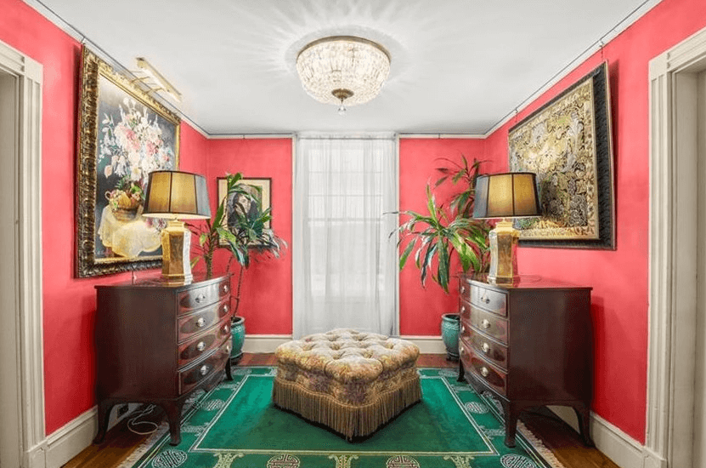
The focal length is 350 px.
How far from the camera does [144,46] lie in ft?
7.57

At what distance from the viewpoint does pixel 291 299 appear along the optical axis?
162 inches

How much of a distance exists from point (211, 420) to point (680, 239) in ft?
9.81

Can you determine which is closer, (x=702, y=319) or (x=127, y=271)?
(x=702, y=319)

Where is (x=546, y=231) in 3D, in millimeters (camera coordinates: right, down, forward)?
(1495, -16, 2807)

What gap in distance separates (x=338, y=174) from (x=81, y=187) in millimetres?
2546

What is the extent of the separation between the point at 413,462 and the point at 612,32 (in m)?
2.79

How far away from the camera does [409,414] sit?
258cm

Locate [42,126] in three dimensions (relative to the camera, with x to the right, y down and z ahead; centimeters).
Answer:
(-169, -58, 189)

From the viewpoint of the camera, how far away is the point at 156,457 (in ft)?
6.60

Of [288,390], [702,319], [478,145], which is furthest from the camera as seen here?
[478,145]

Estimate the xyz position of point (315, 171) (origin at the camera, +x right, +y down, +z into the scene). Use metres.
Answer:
(-0.45, -0.72, 4.17)

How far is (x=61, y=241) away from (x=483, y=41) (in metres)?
2.83

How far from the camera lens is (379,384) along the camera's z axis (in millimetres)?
2366

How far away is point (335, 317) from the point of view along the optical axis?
4.11m

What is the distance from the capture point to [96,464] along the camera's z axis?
6.37ft

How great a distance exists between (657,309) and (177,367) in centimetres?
268

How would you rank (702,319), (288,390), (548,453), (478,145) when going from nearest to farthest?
(702,319) → (548,453) → (288,390) → (478,145)

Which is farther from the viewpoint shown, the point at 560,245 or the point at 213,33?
the point at 560,245

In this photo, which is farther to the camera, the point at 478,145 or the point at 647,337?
the point at 478,145

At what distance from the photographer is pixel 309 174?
4.16 metres

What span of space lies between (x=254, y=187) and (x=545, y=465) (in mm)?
3238

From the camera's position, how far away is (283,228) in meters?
4.17
